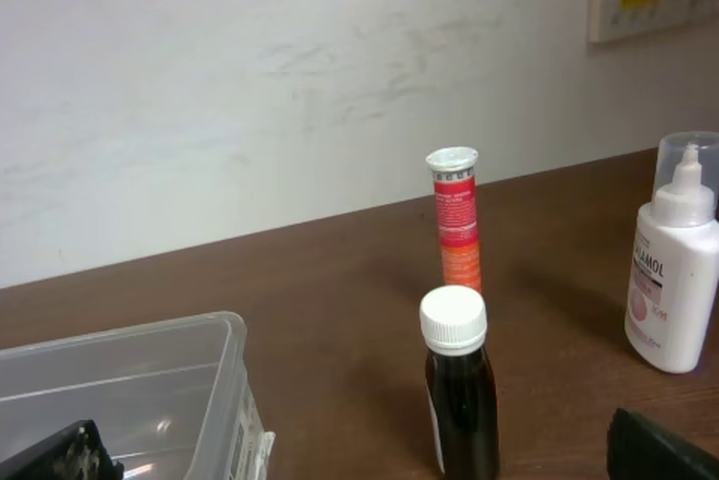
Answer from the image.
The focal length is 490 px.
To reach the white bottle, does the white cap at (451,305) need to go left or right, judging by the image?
right
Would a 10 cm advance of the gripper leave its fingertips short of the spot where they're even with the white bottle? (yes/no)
yes
